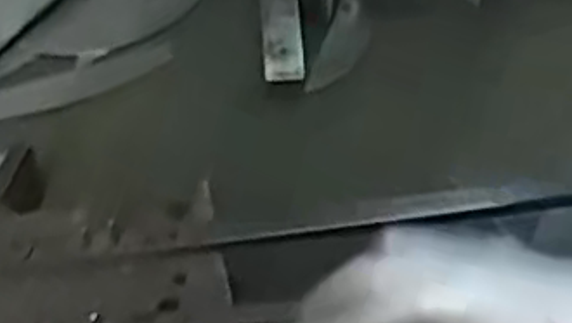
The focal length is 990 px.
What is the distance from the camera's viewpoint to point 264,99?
644 mm

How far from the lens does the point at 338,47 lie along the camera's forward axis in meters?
0.709

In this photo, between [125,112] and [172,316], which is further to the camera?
[125,112]

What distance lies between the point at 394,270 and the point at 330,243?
0.119m

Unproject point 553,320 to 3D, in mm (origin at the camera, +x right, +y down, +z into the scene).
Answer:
(108, 64, 398)

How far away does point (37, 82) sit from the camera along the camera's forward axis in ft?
2.198

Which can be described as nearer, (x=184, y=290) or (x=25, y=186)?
(x=184, y=290)

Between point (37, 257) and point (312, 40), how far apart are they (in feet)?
0.820

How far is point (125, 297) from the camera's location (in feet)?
1.727

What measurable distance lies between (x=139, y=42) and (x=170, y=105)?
0.084m

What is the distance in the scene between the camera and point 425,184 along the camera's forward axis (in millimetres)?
621

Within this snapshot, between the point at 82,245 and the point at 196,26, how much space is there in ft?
0.672

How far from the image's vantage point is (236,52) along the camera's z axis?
2.150ft

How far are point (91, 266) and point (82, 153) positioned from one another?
98 millimetres

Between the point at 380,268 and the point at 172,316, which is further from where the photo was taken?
the point at 172,316

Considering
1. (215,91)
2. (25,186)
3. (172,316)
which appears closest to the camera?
(172,316)

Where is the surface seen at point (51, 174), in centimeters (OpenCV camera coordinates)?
(-13.9, 0.8, 59.2)

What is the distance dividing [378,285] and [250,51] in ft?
0.876

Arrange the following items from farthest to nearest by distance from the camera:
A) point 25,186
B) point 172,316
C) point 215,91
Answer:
point 215,91 → point 25,186 → point 172,316

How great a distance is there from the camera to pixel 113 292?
1.733ft

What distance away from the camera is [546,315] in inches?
15.69

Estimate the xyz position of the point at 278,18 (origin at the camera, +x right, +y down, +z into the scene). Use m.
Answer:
(-0.005, -0.096, 0.666)

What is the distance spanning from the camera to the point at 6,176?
0.575m
